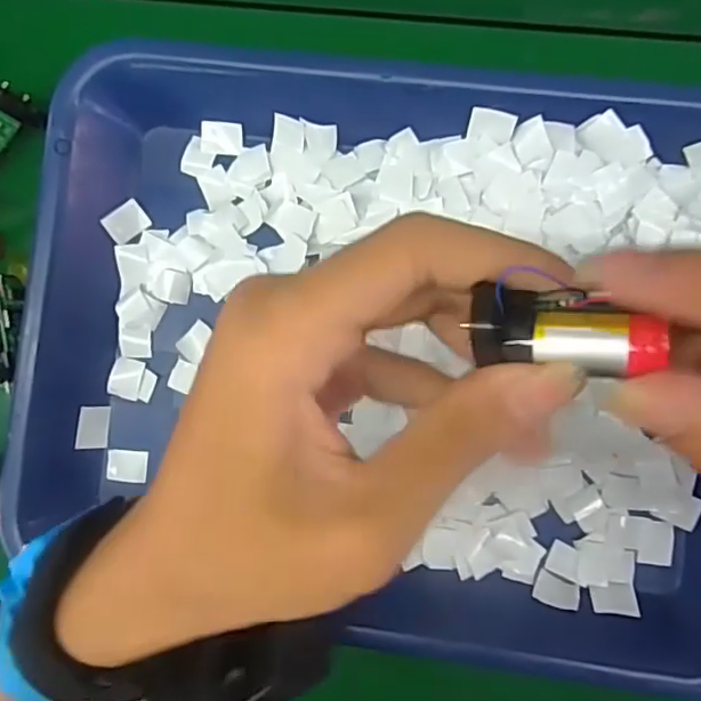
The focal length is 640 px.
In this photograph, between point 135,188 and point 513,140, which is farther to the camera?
point 135,188

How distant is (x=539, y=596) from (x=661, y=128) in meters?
0.214

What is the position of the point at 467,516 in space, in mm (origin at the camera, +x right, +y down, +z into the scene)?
(55, 77, 298)

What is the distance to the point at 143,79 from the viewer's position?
30.4cm

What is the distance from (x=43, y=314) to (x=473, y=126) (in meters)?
0.213

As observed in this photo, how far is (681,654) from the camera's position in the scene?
267mm

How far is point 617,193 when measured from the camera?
0.904 ft

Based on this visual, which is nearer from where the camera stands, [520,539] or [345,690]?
[520,539]

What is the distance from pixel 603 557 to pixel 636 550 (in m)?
0.015

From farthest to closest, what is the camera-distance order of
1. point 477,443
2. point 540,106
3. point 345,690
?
point 345,690 → point 540,106 → point 477,443

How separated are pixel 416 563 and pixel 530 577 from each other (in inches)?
2.08

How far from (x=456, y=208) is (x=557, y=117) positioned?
0.058 m

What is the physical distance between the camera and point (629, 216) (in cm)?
28.0

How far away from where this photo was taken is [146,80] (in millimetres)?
305

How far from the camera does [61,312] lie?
1.006ft

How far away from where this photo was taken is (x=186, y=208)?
0.320 meters

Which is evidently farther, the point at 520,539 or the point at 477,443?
the point at 520,539

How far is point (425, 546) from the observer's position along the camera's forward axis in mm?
301

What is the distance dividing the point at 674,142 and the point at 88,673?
298 millimetres

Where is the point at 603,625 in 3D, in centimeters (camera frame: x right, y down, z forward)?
(11.2, 12.0, 27.9)

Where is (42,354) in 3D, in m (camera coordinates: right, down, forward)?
(-0.140, 0.001, 0.303)

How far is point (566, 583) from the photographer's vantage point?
292 millimetres

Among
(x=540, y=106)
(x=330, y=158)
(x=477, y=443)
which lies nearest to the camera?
(x=477, y=443)
